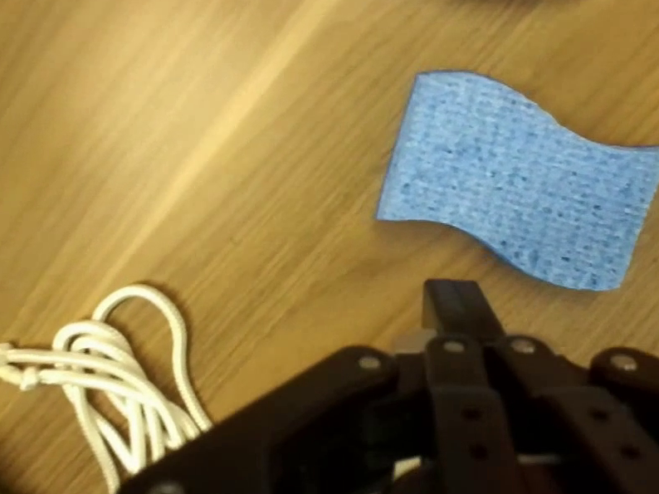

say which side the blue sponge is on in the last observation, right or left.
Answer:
right
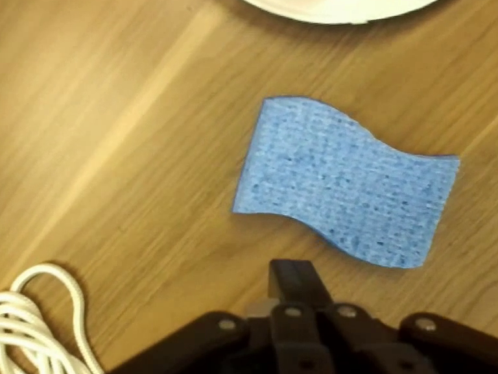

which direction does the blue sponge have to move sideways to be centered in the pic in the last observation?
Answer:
left
